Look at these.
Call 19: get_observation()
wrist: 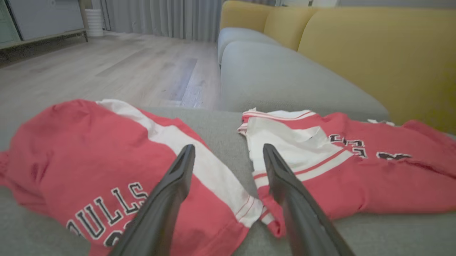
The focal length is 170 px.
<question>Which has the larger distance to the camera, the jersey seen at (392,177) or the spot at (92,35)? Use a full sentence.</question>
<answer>Between the spot at (92,35) and the jersey seen at (392,177), the one that lies farther from the camera is the spot at (92,35).</answer>
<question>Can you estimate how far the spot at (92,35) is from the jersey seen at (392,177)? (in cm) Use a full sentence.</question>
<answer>Between the jersey seen at (392,177) and the spot at (92,35), the distance is 334 centimeters.</answer>
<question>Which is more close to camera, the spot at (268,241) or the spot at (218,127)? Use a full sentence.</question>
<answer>Between the spot at (268,241) and the spot at (218,127), the one more in the foreground is the spot at (268,241).</answer>
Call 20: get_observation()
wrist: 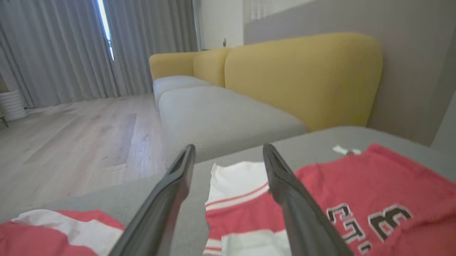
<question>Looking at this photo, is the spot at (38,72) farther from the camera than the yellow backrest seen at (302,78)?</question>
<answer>Yes.</answer>
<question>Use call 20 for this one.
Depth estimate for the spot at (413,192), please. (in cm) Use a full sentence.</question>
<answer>The distance between the lens and the spot at (413,192) is 28 centimeters.</answer>
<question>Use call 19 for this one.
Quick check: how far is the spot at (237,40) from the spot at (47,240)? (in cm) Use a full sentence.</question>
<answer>The spot at (47,240) lies at a distance from the spot at (237,40) of about 155 centimeters.</answer>
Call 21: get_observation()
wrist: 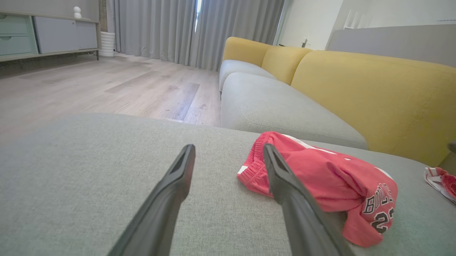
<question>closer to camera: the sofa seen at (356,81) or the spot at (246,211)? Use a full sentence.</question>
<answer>Out of the sofa seen at (356,81) and the spot at (246,211), closest to the camera is the spot at (246,211).</answer>
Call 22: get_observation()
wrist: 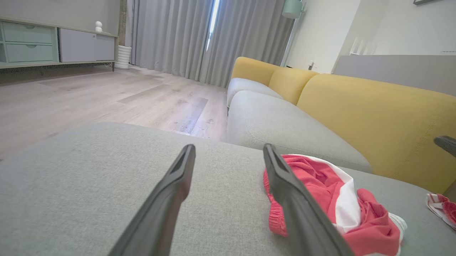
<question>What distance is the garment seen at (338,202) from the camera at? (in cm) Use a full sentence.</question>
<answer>Looking through the camera, the garment seen at (338,202) is about 22 centimeters away.</answer>
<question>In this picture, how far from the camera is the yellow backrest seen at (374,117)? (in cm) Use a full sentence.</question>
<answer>The camera is separated from the yellow backrest seen at (374,117) by 79 centimeters.</answer>
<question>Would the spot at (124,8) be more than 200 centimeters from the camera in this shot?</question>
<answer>Yes.</answer>
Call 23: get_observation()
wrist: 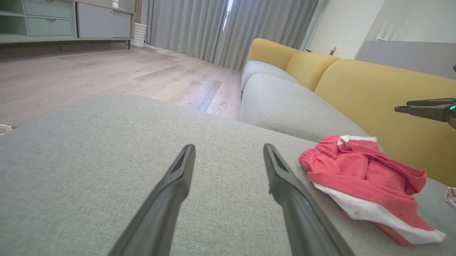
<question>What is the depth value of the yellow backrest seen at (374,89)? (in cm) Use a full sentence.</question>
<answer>The camera sees the yellow backrest seen at (374,89) at a depth of 90 centimeters.</answer>
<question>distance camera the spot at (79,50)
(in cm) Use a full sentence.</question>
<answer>The distance between the lens and the spot at (79,50) is 181 centimeters.</answer>
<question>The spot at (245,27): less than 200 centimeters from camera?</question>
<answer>No.</answer>
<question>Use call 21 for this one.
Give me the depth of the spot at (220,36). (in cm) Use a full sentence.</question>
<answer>The picture puts the spot at (220,36) at a depth of 324 centimeters.</answer>
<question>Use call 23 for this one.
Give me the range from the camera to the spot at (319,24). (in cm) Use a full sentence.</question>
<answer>The depth of the spot at (319,24) is 264 centimeters.</answer>
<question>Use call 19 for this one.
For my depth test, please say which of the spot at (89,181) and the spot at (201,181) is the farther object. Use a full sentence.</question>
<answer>Of the spot at (89,181) and the spot at (201,181), the more distant from the viewpoint is the spot at (201,181).</answer>
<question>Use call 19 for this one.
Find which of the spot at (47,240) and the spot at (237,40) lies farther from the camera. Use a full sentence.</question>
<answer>Between the spot at (237,40) and the spot at (47,240), the one that lies farther from the camera is the spot at (237,40).</answer>
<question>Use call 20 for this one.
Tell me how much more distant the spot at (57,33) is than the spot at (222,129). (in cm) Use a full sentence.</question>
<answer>Depth-wise, the spot at (57,33) exceeds the spot at (222,129) by 187 centimeters.</answer>
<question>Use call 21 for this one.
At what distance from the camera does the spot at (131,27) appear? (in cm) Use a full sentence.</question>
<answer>The spot at (131,27) sits 307 centimeters from the camera.</answer>
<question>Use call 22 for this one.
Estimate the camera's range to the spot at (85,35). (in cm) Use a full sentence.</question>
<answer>Looking through the camera, the spot at (85,35) is about 182 centimeters away.</answer>
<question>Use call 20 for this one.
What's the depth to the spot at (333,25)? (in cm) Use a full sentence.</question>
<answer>Along the camera's viewing axis, the spot at (333,25) is 90 centimeters out.</answer>
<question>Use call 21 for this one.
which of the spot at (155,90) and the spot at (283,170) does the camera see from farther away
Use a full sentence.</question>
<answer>Ranking the spot at (155,90) and the spot at (283,170) by depth, the farther comes out as the spot at (155,90).</answer>
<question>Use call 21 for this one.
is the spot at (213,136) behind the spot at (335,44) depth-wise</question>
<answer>No.</answer>
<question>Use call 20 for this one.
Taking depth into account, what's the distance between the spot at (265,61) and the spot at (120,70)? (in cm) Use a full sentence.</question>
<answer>Measured in 3D, the distance from the spot at (265,61) to the spot at (120,70) is 298 centimeters.</answer>
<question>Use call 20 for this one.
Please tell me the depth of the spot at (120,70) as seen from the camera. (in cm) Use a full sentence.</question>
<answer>Seen from the camera, the spot at (120,70) lies at a depth of 300 centimeters.</answer>
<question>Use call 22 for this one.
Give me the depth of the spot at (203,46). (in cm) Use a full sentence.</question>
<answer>The spot at (203,46) lies at roughly 335 centimeters from the camera.</answer>
